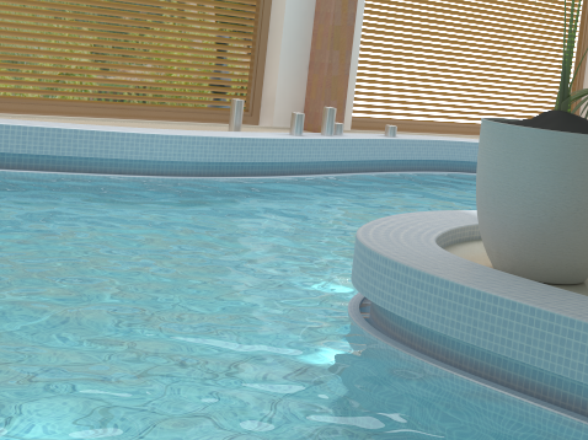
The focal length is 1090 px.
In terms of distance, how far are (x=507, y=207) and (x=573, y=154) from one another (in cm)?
35

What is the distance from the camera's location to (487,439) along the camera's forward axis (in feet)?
11.0

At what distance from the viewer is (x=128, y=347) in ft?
12.9

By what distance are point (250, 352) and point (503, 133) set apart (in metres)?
1.36

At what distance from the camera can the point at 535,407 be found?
371 cm

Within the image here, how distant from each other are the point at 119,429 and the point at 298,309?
167 cm

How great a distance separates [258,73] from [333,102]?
0.81 meters

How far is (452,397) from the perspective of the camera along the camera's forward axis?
3.72 m

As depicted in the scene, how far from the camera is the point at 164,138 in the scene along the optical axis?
8.29 m

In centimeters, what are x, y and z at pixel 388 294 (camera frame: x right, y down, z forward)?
(37, 29, 430)

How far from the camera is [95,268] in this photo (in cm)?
511

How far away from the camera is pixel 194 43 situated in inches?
418

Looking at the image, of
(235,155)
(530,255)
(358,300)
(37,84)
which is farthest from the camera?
(37,84)

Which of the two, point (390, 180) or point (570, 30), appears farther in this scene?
point (390, 180)

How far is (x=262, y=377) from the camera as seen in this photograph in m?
3.74

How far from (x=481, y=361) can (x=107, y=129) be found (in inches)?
187

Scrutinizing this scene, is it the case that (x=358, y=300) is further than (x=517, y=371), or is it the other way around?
(x=358, y=300)

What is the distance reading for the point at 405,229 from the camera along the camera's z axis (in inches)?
198

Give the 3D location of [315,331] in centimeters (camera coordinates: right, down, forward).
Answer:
(9, 44, 440)

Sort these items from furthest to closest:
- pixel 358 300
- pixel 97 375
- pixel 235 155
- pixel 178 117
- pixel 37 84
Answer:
1. pixel 178 117
2. pixel 37 84
3. pixel 235 155
4. pixel 358 300
5. pixel 97 375

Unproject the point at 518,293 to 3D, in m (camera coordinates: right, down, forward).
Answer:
(0.80, 0.26, 3.88)

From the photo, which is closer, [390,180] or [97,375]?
[97,375]

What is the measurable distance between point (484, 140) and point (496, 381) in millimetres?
1085
